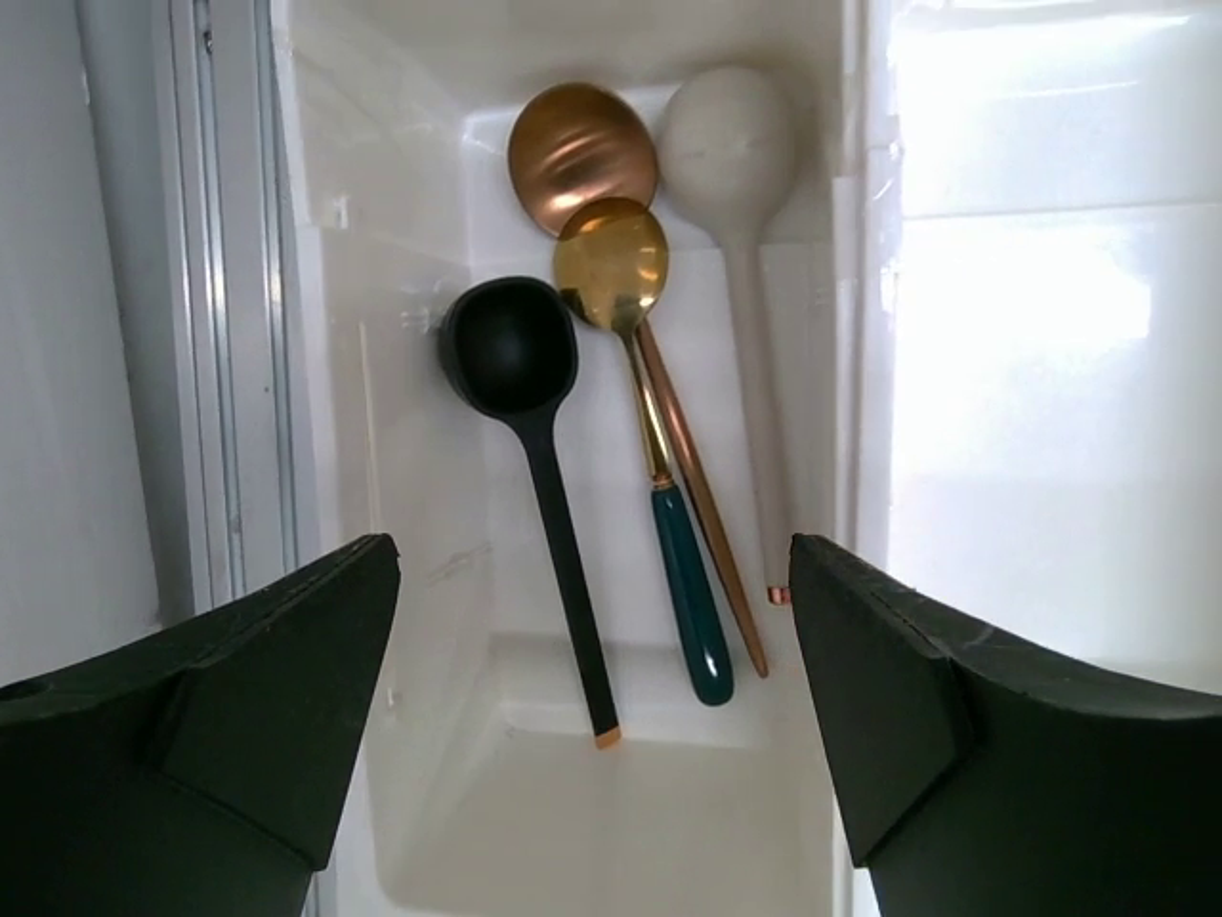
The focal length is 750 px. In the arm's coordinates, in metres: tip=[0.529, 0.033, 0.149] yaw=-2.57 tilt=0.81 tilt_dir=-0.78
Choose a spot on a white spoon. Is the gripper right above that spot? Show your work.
White spoon: pixel (728, 144)
Going straight down, the gripper lands at: (674, 482)
Gap right in the picture ≈ 0.020 m
Gap up in the picture ≈ 0.106 m
Picture right, in the arm's axes = (cos(yaw), sin(yaw)) = (cos(-2.57), sin(-2.57)) = (-0.841, -0.541)
Picture up, in the arm's axes = (-sin(yaw), cos(yaw)) = (0.541, -0.841)
Move = gap right × picture right + gap up × picture up = 0.020 × (-0.841, -0.541) + 0.106 × (0.541, -0.841) = (0.041, -0.100) m
Goal = tip + move = (0.529, 0.033) + (0.041, -0.100) = (0.570, -0.067) m
Length of the move = √(0.041² + (-0.100)²) = 0.108 m
Lined up (within 0.02 m)? 0.108 ≥ 0.02, so no
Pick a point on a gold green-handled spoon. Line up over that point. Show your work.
Gold green-handled spoon: pixel (613, 253)
Going straight down, the gripper lands at: (674, 482)
Gap right in the picture ≈ -0.019 m
Gap up in the picture ≈ 0.078 m
Picture right, in the arm's axes = (cos(yaw), sin(yaw)) = (cos(-2.57), sin(-2.57)) = (-0.841, -0.541)
Picture up, in the arm's axes = (-sin(yaw), cos(yaw)) = (0.541, -0.841)
Move = gap right × picture right + gap up × picture up = -0.019 × (-0.841, -0.541) + 0.078 × (0.541, -0.841) = (0.058, -0.055) m
Goal = tip + move = (0.529, 0.033) + (0.058, -0.055) = (0.587, -0.022) m
Length of the move = √(0.058² + (-0.055)²) = 0.080 m
Lined up to begin with (within 0.02 m)? 0.080 ≥ 0.02, so no
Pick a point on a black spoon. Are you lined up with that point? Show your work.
Black spoon: pixel (506, 333)
Going straight down, the gripper lands at: (674, 482)
Gap right in the picture ≈ -0.053 m
Gap up in the picture ≈ 0.051 m
Picture right, in the arm's axes = (cos(yaw), sin(yaw)) = (cos(-2.57), sin(-2.57)) = (-0.841, -0.541)
Picture up, in the arm's axes = (-sin(yaw), cos(yaw)) = (0.541, -0.841)
Move = gap right × picture right + gap up × picture up = -0.053 × (-0.841, -0.541) + 0.051 × (0.541, -0.841) = (0.072, -0.014) m
Goal = tip + move = (0.529, 0.033) + (0.072, -0.014) = (0.601, 0.019) m
Length of the move = √(0.072² + (-0.014)²) = 0.073 m
Lined up (within 0.02 m)? 0.073 ≥ 0.02, so no
